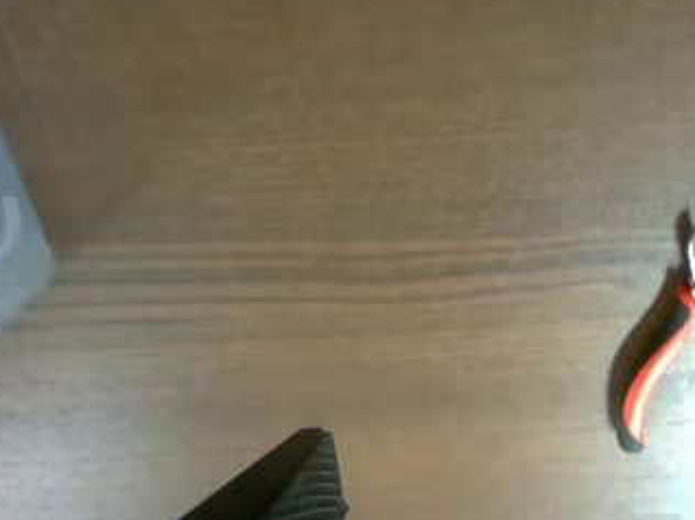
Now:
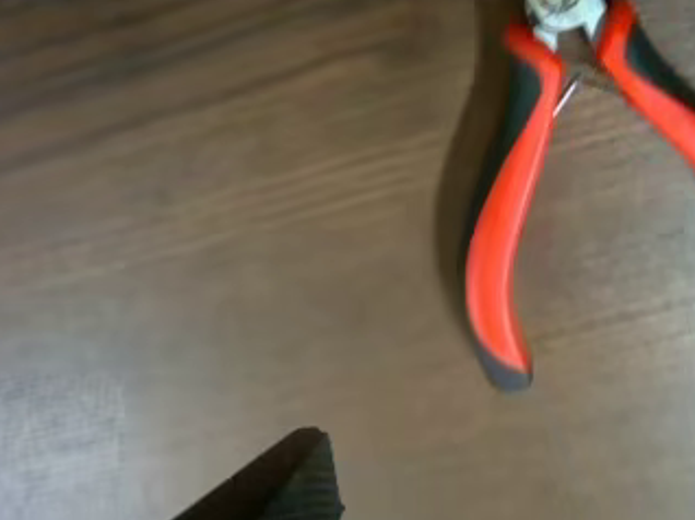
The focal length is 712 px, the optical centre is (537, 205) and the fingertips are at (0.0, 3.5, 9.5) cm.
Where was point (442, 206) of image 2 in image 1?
[619, 355]
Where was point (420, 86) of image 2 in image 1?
[629, 300]
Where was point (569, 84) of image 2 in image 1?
out of view
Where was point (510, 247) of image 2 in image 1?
[652, 381]
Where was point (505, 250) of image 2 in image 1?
[650, 382]
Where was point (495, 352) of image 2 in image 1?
[631, 432]
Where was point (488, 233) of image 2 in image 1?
[645, 373]
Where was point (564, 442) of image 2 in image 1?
[641, 484]
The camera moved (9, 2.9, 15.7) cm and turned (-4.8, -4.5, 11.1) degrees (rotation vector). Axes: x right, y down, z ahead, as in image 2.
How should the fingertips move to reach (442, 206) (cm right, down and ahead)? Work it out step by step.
Match in image 1: (619, 355)
Lens distortion: small
Without the rotation = (619, 355) rotated by (4.8, 4.5, -11.1) degrees = (696, 272)
Parallax in x = 696 - 442 = 254 px
Pixels from centre = 696 - 537 = 159 px
Depth = (focal length · move right - pixels from centre · move ahead) / parallax = (712 · 9 - 159 · 15.7) / 254 = (6408 - 2496.3) / 254 = 3911.7 / 254 = 15.4 cm
Right of the camera = (x - centre x) · depth / focal length = (442 - 537) · 15.4 / 712 = -2.1 cm
Down from the camera = (y - centre y) · depth / focal length = (206 - 205) · 15.4 / 712 = 0.0 cm
Offset = (right, down, depth) - fingertips = (-2.1, 0.0, 15.4) - (0.0, 3.5, 9.5) = (-2.1, -3.5, 5.9) cm
Between the fingers? no
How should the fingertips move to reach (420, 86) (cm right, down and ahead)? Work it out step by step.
Match in image 1: (629, 300)
Lens distortion: small
Without the rotation = (629, 300) rotated by (4.8, 4.5, -11.1) degrees = (696, 216)
Parallax in x = 696 - 420 = 276 px
Pixels from centre = 696 - 537 = 159 px
Depth = (focal length · move right - pixels from centre · move ahead) / parallax = (712 · 9 - 159 · 15.7) / 276 = (6408 - 2496.3) / 276 = 3911.7 / 276 = 14.2 cm
Right of the camera = (x - centre x) · depth / focal length = (420 - 537) · 14.2 / 712 = -2.3 cm
Down from the camera = (y - centre y) · depth / focal length = (86 - 205) · 14.2 / 712 = -2.4 cm
Offset = (right, down, depth) - fingertips = (-2.3, -2.4, 14.2) - (0.0, 3.5, 9.5) = (-2.3, -5.9, 4.7) cm
Between the fingers? no
